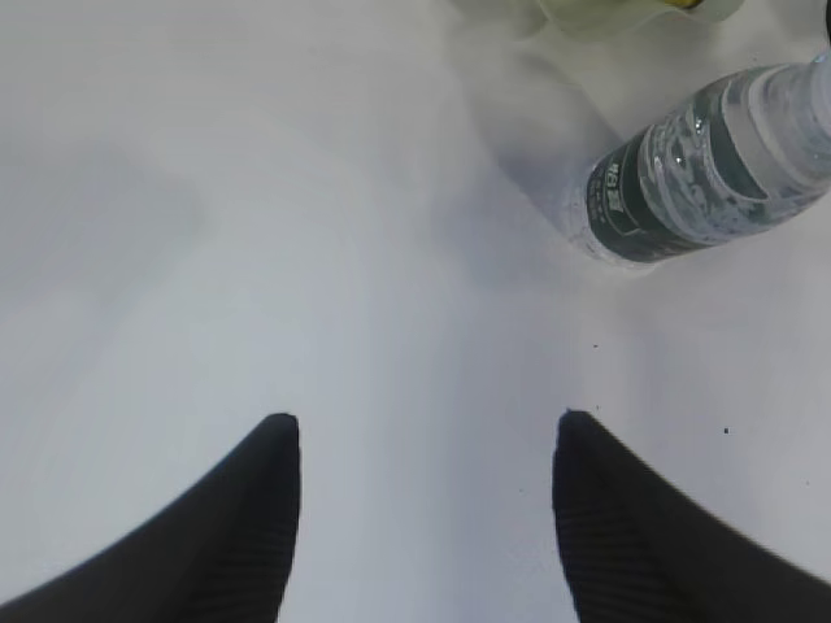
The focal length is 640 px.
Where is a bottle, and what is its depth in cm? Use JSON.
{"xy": [736, 161], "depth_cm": 21.9}
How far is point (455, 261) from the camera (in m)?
0.332
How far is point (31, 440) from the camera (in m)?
0.296
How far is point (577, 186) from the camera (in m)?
0.335
